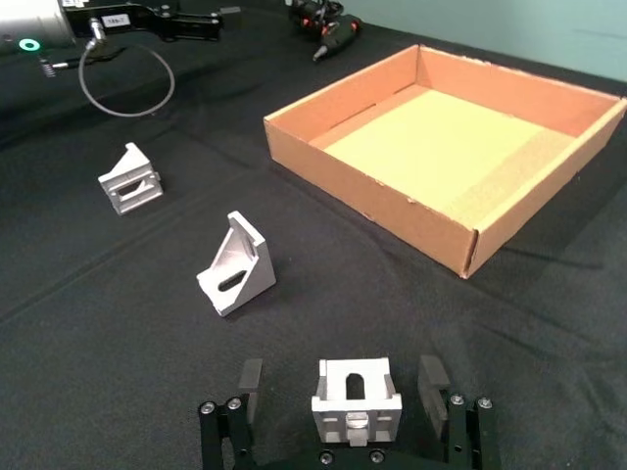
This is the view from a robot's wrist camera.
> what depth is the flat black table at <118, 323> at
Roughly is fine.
24 centimeters
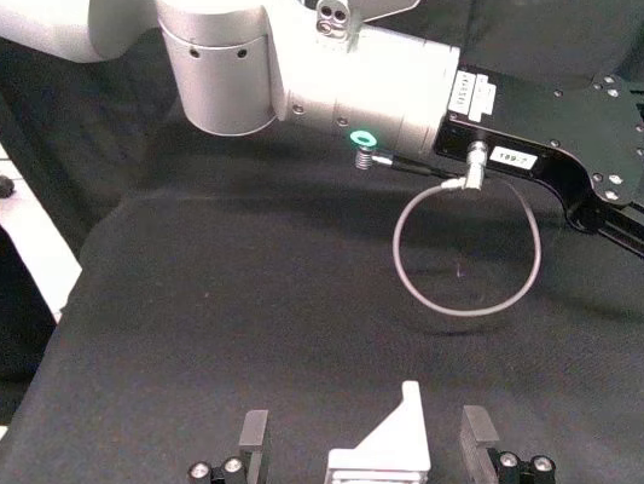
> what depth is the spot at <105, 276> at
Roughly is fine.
30 centimeters
